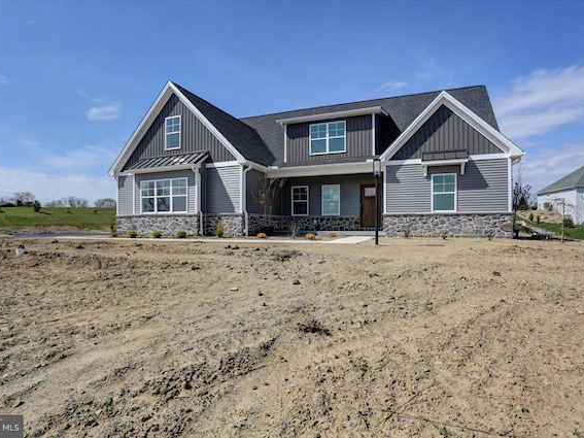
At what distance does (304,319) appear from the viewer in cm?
413

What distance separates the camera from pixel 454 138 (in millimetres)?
14933

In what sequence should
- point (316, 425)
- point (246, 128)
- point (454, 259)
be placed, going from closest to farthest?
point (316, 425) < point (454, 259) < point (246, 128)

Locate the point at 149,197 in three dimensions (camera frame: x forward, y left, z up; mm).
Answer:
(18087, 7227, 1099)

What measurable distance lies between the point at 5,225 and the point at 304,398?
27.2 meters

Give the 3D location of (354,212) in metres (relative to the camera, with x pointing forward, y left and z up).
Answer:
(18.03, -3.12, 0.31)

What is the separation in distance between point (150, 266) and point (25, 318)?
3353mm

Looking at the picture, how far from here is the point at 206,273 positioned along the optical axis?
22.6ft

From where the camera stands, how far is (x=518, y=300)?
482cm

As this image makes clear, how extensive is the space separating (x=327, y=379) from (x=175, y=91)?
58.2 feet

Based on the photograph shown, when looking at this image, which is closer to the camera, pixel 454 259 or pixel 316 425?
pixel 316 425

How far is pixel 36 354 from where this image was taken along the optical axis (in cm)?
324

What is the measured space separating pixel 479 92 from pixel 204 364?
18641 millimetres

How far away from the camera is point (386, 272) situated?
654 cm

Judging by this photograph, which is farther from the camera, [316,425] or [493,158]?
[493,158]

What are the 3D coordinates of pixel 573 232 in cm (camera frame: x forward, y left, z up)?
(2126, -1623, -77)

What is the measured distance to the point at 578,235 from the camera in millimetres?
19890

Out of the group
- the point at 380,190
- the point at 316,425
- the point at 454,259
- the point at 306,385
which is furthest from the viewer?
the point at 380,190

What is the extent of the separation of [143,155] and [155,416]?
18.5m

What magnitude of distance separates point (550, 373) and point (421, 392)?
1.11 m

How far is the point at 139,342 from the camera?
139 inches

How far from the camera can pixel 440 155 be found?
14.8 m

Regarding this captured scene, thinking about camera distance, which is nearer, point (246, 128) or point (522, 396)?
point (522, 396)
